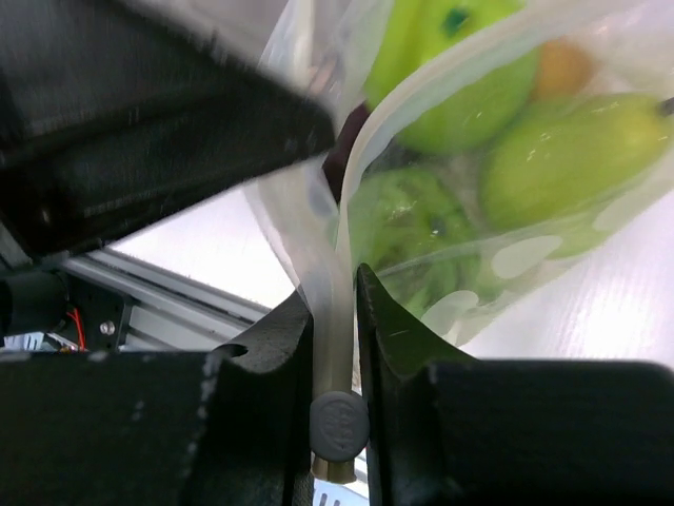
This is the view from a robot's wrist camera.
Q1. How far from the camera would you say the zipper strip located at (336, 317) is?
A1. 0.108 meters

Q2. I want the one farther from the camera, the small round grey slider located at (339, 424) or the point at (562, 158).
A2. the point at (562, 158)

Q3. What's the distance from my viewpoint to the orange fruit located at (561, 66)?
A3. 0.267 meters

Q4. From where this photo was taken, how far away is the point at (588, 23)?
A4. 0.272 meters

Q5. please estimate depth for the point at (655, 222)
A5. 0.259 meters

Q6. camera to the point at (229, 98) distance pls
A6. 0.106 meters

